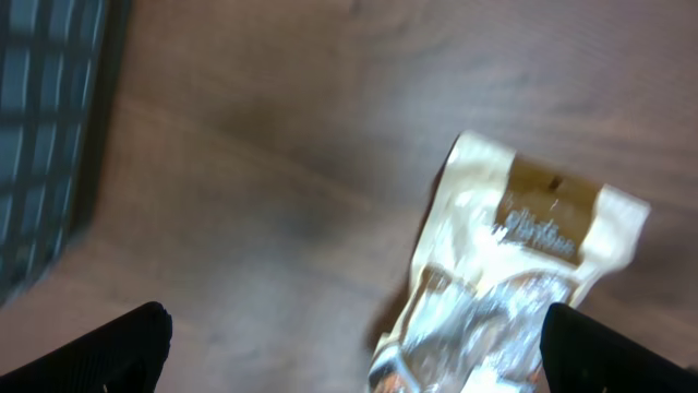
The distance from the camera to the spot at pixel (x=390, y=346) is 28 cm.
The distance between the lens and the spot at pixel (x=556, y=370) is 8 cm.
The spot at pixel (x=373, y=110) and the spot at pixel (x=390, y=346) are 18 cm apart.
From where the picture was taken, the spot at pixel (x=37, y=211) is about 20 cm away.
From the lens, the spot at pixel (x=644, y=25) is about 24 cm away.
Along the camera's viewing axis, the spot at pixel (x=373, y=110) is 25 cm out.
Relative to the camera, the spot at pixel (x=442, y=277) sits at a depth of 27 cm.
